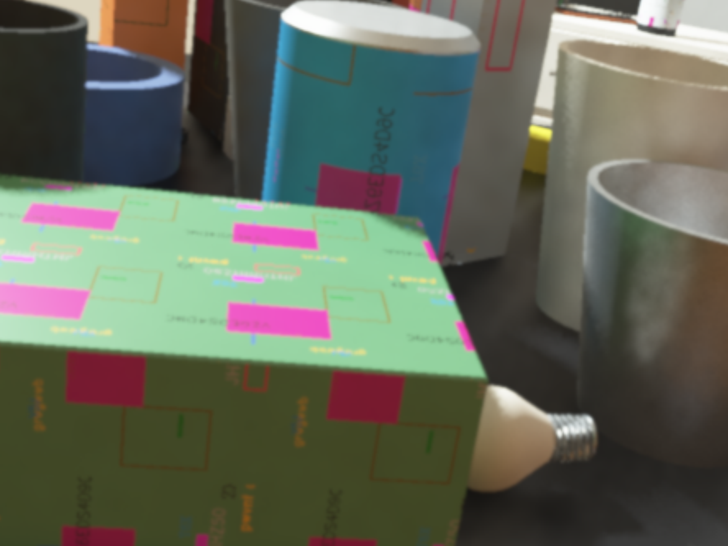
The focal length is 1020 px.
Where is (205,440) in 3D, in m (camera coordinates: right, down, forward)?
(-0.037, 0.039, 0.239)

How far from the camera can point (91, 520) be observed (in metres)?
0.244

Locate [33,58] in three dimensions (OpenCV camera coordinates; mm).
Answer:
(-109, -71, 343)

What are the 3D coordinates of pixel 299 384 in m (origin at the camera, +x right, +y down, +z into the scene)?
(-0.015, 0.026, 0.235)

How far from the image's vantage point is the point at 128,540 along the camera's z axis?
24.7cm

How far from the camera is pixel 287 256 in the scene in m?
0.294

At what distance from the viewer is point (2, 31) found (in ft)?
1.096

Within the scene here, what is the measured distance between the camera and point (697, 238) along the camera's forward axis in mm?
287

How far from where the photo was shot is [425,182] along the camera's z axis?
1.217ft

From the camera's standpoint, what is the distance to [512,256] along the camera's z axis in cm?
48.4

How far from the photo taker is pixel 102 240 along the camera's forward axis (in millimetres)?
286

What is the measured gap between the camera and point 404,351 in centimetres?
24.7
